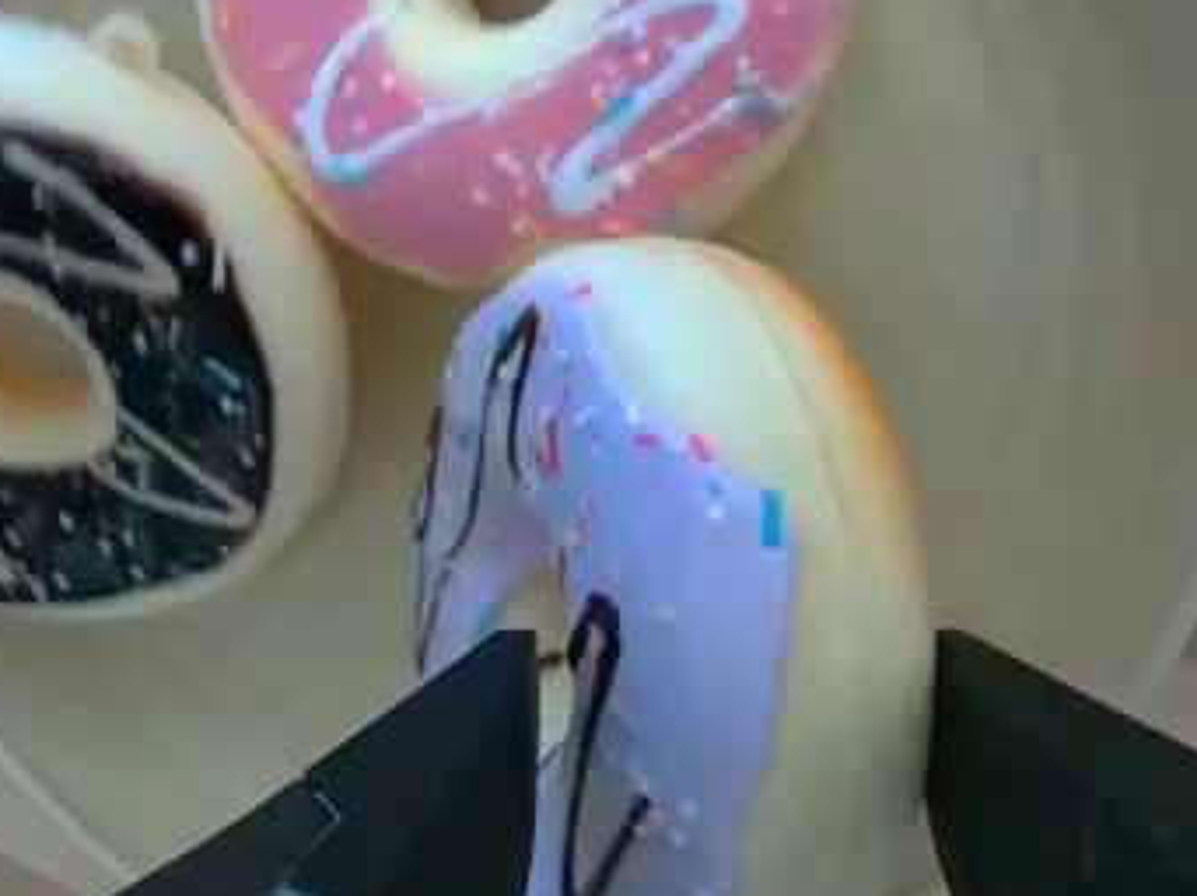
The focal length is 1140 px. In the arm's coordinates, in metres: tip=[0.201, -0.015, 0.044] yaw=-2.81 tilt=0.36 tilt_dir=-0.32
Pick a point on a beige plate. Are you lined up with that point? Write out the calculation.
Beige plate: at (1174, 292)
Going straight down, the gripper lands at: (752, 696)
Error right in the image ≈ 0.040 m
Error up in the image ≈ 0.040 m
Image right, in the arm's axes = (cos(yaw), sin(yaw)) = (cos(-2.81), sin(-2.81)) = (-0.946, -0.326)
Image up, in the arm's axes = (-sin(yaw), cos(yaw)) = (0.326, -0.946)
Move = error right × image right + error up × image up = 0.040 × (-0.946, -0.326) + 0.040 × (0.326, -0.946) = (-0.025, -0.051) m
Goal = tip + move = (0.201, -0.015) + (-0.025, -0.051) = (0.176, -0.066) m
Length of the move = √((-0.025)² + (-0.051)²) = 0.057 m
Lined up (within 0.02 m)? 0.057 ≥ 0.02, so no
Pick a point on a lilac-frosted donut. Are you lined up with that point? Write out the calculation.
Lilac-frosted donut: at (666, 607)
Going straight down, the gripper lands at: (752, 696)
Error right in the image ≈ -0.003 m
Error up in the image ≈ 0.013 m
Image right, in the arm's axes = (cos(yaw), sin(yaw)) = (cos(-2.81), sin(-2.81)) = (-0.946, -0.326)
Image up, in the arm's axes = (-sin(yaw), cos(yaw)) = (0.326, -0.946)
Move = error right × image right + error up × image up = -0.003 × (-0.946, -0.326) + 0.013 × (0.326, -0.946) = (0.007, -0.011) m
Goal = tip + move = (0.201, -0.015) + (0.007, -0.011) = (0.208, -0.026) m
Length of the move = √(0.007² + (-0.011)²) = 0.013 m
Lined up (within 0.02 m)? 0.013 < 0.02, so yes
